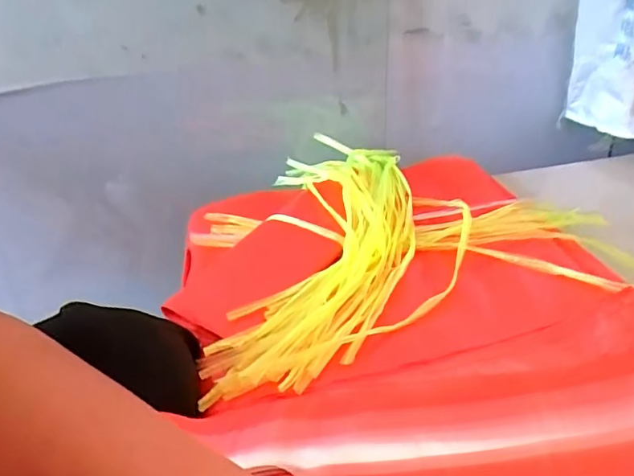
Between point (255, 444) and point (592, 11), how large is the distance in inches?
31.00

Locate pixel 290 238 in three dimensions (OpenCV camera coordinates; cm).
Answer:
(-3.3, 0.0, 63.6)

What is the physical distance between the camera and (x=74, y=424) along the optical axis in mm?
273

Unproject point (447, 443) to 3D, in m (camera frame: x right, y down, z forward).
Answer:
(0.087, 0.135, 0.332)

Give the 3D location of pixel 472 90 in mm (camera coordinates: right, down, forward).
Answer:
(325, -309, 1053)

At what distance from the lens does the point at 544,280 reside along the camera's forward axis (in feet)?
1.83

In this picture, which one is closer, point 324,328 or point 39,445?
point 39,445

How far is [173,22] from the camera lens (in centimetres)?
76.9

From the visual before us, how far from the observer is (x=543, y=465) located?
318mm

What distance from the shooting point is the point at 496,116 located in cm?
115.0

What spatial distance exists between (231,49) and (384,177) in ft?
0.97

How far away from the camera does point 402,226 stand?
24.90 inches

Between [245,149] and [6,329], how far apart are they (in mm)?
662

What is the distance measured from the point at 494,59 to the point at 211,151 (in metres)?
0.57

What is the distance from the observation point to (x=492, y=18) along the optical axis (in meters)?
0.80

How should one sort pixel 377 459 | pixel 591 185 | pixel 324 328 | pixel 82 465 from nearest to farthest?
pixel 82 465 < pixel 377 459 < pixel 324 328 < pixel 591 185

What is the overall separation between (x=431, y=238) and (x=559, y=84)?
60.6cm

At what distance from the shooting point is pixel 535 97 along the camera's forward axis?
1079 millimetres

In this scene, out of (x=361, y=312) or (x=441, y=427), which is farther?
(x=361, y=312)

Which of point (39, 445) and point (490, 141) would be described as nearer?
point (39, 445)

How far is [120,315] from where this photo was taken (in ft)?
1.41

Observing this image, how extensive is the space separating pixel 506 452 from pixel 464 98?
0.90 m

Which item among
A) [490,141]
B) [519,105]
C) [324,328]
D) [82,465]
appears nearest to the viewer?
[82,465]
